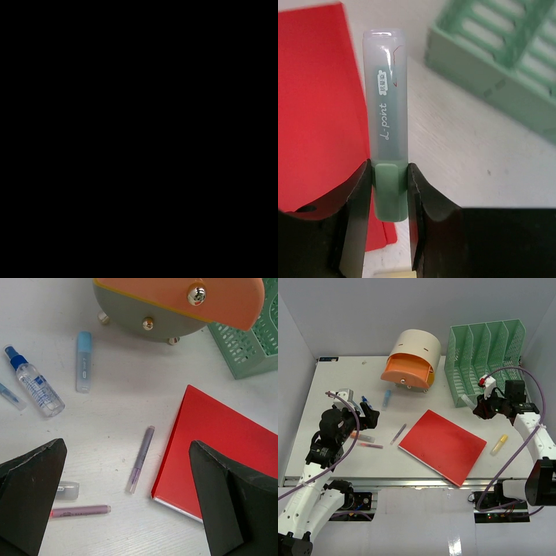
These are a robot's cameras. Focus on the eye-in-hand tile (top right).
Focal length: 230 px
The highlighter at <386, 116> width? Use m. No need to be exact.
~0.02 m.
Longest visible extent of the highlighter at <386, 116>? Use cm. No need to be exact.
~11 cm.
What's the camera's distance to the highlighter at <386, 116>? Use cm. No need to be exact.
~12 cm.
